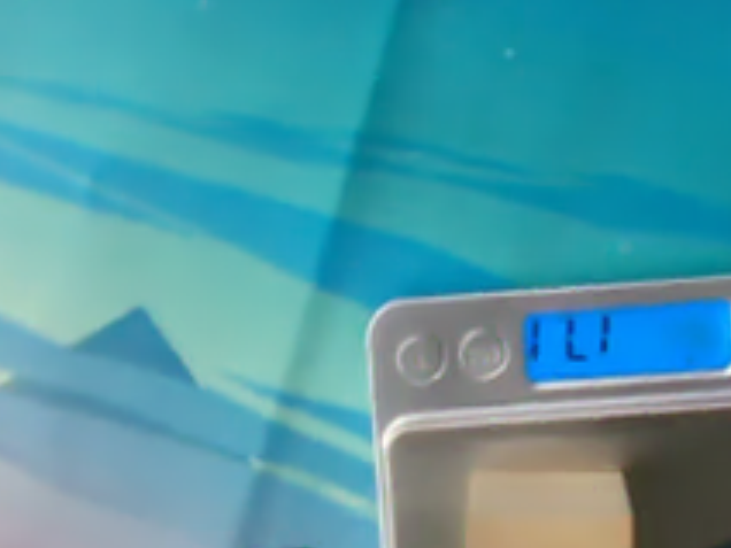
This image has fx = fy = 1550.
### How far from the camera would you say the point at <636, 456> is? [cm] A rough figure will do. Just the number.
31

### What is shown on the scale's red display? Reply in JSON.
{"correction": "The display is blue, not red.", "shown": "dark, partly formed digit segments"}

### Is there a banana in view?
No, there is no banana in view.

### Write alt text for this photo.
A silver digital scale holding a pale object, in front of a blue and teal landscape-like print.

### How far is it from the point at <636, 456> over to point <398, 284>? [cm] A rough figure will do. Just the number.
6

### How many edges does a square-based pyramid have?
A square-based pyramid has eight edges.

